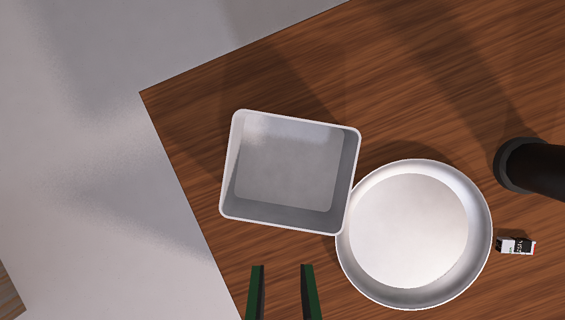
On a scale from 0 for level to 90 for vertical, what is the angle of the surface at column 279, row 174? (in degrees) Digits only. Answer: 0
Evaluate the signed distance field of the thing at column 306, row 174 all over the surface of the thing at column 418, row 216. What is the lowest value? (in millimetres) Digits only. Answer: 8
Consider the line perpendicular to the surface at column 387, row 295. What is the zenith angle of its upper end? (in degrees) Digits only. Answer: 33
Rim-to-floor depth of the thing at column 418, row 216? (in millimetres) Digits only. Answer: 22
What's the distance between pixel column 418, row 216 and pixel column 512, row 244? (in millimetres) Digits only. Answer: 153
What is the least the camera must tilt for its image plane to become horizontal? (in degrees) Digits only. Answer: 7
